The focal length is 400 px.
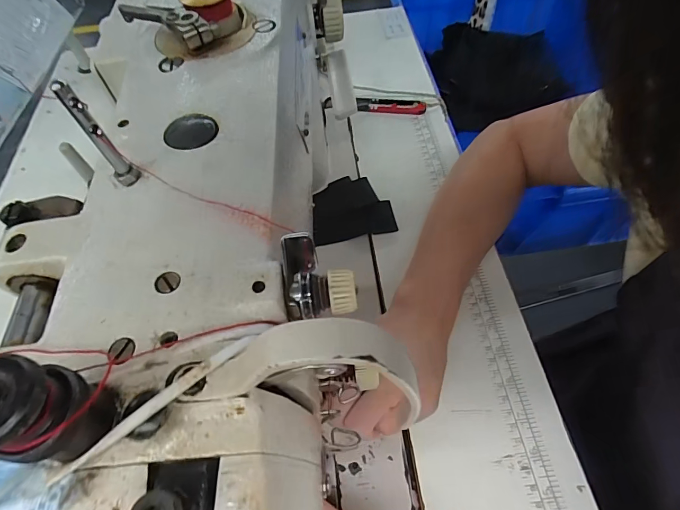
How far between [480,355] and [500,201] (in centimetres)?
13.8

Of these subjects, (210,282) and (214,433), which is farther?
(210,282)

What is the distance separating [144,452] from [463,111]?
831 mm

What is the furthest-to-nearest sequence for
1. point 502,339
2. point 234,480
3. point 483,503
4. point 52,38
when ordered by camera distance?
point 52,38
point 502,339
point 483,503
point 234,480

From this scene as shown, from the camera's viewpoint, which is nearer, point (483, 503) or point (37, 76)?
point (483, 503)

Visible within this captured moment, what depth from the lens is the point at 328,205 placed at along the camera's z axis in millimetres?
402

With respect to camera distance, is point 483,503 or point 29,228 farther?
point 483,503

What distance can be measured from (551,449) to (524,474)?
0.094ft

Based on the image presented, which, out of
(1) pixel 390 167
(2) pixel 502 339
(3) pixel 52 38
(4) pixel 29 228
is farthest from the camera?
(3) pixel 52 38

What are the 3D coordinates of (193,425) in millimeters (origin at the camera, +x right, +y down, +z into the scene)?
(-36, 42, 98)

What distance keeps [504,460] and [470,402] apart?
0.140 feet

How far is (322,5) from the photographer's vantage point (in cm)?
35.2

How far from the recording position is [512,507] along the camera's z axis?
265 millimetres

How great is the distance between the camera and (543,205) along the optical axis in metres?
0.51

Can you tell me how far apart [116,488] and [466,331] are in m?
0.29

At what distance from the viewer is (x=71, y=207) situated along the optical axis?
0.16m

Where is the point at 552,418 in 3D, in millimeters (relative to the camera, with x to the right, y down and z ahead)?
(158, 122, 295)

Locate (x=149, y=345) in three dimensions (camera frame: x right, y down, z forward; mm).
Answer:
(-52, 25, 108)

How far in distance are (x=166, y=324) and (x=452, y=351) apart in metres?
0.26

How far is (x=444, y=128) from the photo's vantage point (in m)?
0.47

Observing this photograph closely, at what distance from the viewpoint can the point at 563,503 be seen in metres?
0.27

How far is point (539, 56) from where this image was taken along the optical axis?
81.3cm

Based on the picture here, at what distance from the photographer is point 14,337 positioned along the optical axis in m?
0.13
